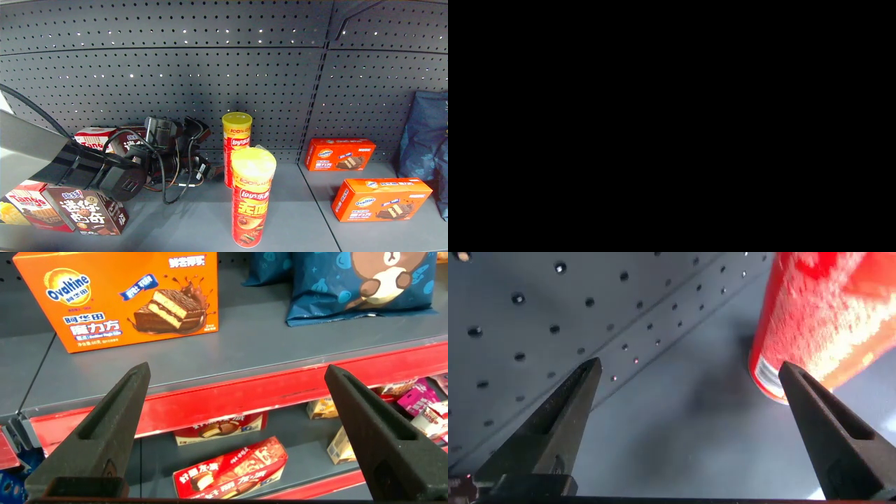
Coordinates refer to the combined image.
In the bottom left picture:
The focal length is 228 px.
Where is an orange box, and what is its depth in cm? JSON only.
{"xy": [119, 301], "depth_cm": 23.9}
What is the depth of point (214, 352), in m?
0.26
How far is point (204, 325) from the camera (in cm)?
28.2
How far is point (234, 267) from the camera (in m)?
0.46
